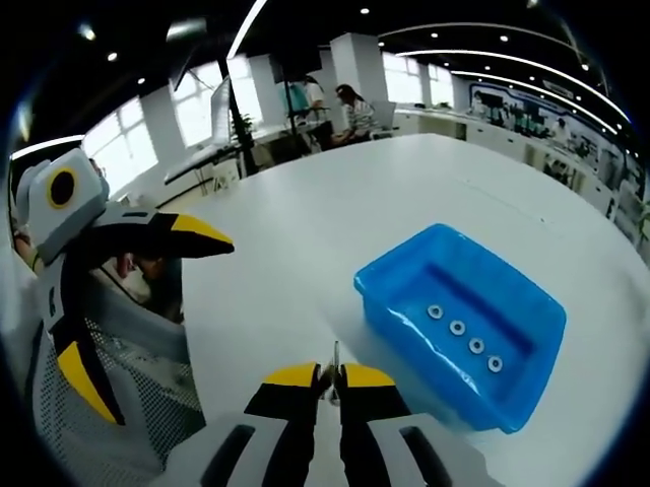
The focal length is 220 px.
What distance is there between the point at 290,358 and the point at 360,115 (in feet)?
6.76

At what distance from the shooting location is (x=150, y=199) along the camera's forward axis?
288.6cm

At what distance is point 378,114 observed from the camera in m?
1.72

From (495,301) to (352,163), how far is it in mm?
493

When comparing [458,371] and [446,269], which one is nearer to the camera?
[458,371]

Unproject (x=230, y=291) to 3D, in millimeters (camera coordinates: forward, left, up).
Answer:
(242, 119, -38)

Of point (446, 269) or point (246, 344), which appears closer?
point (246, 344)

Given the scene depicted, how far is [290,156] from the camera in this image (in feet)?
7.55

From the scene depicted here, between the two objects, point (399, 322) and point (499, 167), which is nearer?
point (399, 322)

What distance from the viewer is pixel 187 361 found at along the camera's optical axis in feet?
0.62

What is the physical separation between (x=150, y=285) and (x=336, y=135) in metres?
2.20

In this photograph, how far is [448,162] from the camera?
1.632 ft

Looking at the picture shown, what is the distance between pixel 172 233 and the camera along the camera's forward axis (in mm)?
116

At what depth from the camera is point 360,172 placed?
474mm

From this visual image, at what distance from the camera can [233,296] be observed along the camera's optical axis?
0.770 feet

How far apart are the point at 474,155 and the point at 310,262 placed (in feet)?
2.40

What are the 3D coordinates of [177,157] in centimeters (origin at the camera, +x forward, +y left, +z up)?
(281.4, 267.8, 184.9)
